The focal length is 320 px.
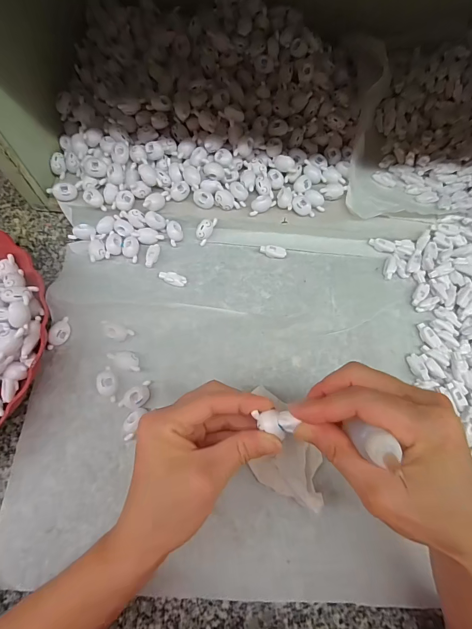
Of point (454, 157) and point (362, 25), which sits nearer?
point (454, 157)

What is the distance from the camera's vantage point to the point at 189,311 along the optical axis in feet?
1.101

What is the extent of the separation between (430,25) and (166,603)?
72.4 cm

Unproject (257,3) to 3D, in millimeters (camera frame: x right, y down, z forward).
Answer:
(27, -384, 392)

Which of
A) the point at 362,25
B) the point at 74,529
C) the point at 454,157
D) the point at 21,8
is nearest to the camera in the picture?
the point at 74,529

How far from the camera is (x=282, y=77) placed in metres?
0.401

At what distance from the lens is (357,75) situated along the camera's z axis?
0.412m

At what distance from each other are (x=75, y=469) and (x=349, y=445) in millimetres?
238

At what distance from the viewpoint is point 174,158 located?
369 millimetres

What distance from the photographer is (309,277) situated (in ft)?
1.173

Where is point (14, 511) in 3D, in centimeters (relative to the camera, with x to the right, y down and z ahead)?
(-18.6, 16.6, 26.7)

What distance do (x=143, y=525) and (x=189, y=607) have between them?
0.130 meters

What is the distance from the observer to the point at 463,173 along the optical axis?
1.241 ft

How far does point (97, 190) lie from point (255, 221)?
17.8cm

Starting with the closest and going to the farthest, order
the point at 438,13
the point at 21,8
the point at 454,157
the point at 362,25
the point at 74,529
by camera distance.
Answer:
the point at 74,529, the point at 21,8, the point at 454,157, the point at 438,13, the point at 362,25

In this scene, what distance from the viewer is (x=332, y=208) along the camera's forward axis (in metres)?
0.372

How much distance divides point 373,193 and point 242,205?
15.9 cm

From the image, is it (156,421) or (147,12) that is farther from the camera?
(147,12)

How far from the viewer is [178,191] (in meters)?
0.358

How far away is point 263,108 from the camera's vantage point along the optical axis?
0.397 metres

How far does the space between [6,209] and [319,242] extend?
0.370 m

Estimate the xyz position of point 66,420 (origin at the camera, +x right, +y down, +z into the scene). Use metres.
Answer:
(-0.157, 0.098, 0.295)

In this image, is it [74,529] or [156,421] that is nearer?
[156,421]
